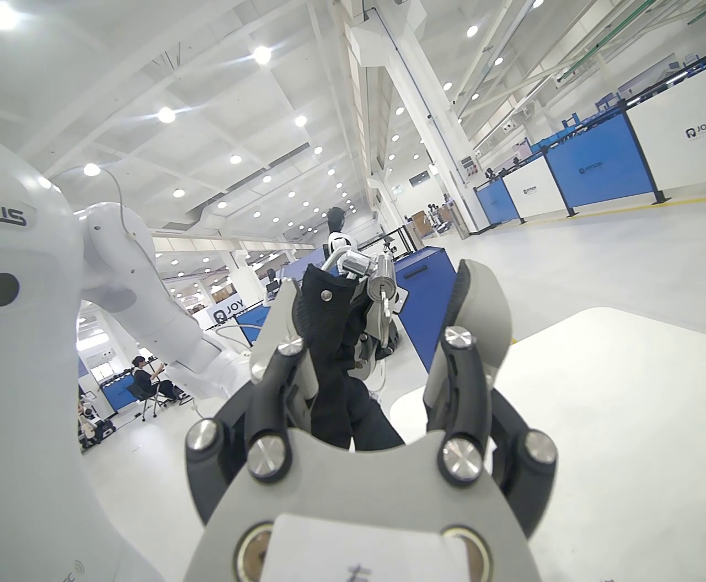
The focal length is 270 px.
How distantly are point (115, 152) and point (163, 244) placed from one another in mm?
2573

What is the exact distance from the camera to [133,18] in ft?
7.249

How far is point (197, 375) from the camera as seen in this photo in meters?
0.513

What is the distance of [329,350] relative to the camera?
7.21 inches

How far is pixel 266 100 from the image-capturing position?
407.2cm

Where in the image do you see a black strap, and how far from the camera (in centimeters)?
[328, 330], 18.1 centimeters

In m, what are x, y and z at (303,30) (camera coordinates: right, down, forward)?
(-0.588, -3.196, 3.362)

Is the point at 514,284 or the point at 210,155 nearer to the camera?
the point at 514,284

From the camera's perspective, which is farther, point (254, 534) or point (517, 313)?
point (517, 313)

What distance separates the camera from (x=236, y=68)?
3345 mm

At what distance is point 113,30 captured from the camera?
2209mm

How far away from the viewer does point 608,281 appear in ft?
5.876

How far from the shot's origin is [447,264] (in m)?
1.480

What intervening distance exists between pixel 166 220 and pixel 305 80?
3817 mm

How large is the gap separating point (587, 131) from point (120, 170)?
6167 mm

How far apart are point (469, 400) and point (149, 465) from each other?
4.279 metres

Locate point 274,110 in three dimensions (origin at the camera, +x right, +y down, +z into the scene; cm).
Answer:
(-123.1, -270.8, 436.0)

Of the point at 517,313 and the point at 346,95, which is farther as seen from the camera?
the point at 346,95
